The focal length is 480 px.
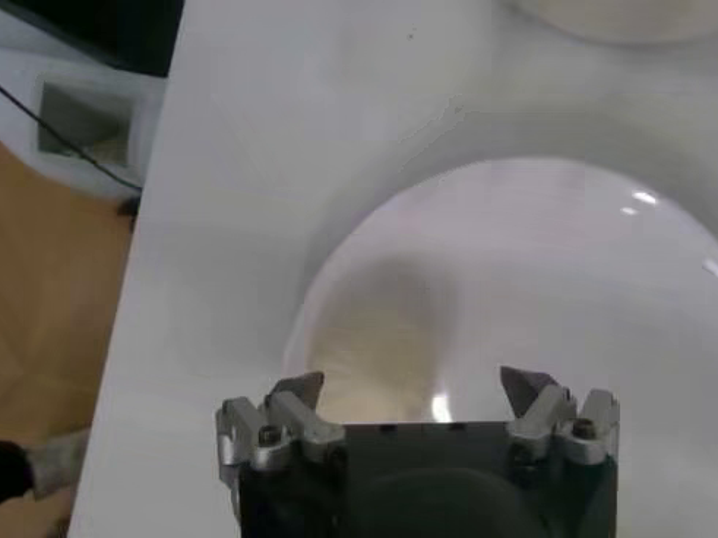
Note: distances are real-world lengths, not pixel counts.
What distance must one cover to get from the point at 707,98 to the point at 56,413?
1.30m

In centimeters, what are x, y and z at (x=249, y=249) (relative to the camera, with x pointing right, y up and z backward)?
(-7.4, 1.3, -33.7)

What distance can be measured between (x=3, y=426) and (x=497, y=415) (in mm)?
1236

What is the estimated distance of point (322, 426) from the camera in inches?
6.16

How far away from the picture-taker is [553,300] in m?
0.31

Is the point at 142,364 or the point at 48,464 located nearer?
the point at 142,364

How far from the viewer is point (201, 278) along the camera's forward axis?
340 millimetres

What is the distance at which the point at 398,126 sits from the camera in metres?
0.33

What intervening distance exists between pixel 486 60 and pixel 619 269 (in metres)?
0.17

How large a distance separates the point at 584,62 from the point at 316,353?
0.879 feet

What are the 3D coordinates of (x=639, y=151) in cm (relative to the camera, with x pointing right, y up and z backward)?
(19.2, 8.1, -31.3)

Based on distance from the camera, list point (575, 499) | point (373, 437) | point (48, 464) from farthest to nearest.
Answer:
1. point (48, 464)
2. point (373, 437)
3. point (575, 499)

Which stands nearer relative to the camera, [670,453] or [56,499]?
[670,453]

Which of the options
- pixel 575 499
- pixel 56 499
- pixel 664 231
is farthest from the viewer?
pixel 56 499

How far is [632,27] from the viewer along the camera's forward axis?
1.016 feet

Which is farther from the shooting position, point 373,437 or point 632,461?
point 632,461

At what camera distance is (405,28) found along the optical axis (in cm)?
33.4

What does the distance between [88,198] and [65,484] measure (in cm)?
60.5

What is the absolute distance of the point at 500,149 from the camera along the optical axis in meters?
0.32

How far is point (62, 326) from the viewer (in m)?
1.13

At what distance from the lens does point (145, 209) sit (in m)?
0.35

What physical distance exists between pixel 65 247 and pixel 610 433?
123.1cm

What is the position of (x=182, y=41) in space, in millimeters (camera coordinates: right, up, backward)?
(-123, 159, -350)
